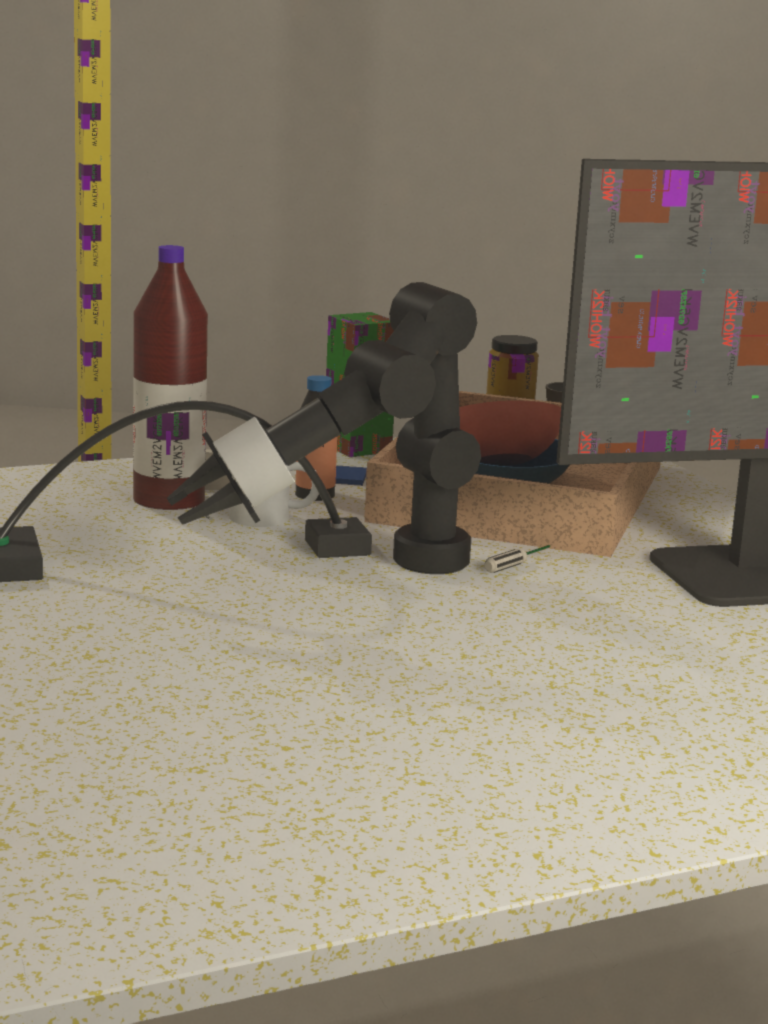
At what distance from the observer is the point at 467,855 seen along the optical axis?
1264 millimetres

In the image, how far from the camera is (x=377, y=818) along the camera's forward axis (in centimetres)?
131.2

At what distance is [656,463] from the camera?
225.0 cm

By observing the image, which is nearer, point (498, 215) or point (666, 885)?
point (666, 885)

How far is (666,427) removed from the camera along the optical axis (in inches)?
70.83

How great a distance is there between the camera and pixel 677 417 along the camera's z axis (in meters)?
1.799

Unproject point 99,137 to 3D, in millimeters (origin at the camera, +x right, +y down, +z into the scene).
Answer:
(-533, -701, 3130)

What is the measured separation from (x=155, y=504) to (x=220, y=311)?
3050 mm

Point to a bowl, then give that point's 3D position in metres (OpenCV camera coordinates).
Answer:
(511, 429), at (0.159, -0.103, 2.085)

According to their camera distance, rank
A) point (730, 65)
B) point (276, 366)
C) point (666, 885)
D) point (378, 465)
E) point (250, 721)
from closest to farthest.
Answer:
point (666, 885) → point (250, 721) → point (378, 465) → point (730, 65) → point (276, 366)

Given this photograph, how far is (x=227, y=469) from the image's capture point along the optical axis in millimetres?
1698

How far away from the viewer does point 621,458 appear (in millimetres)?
1797

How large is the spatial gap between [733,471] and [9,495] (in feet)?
10.318

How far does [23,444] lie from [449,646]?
328.8 centimetres

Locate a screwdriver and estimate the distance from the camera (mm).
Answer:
(509, 559), 1871 mm

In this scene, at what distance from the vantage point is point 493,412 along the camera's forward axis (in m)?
2.078

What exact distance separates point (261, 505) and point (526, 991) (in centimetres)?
82.2

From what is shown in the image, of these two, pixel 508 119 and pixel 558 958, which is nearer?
pixel 558 958

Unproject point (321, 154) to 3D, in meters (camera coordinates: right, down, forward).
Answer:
(-0.181, -1.036, 4.841)
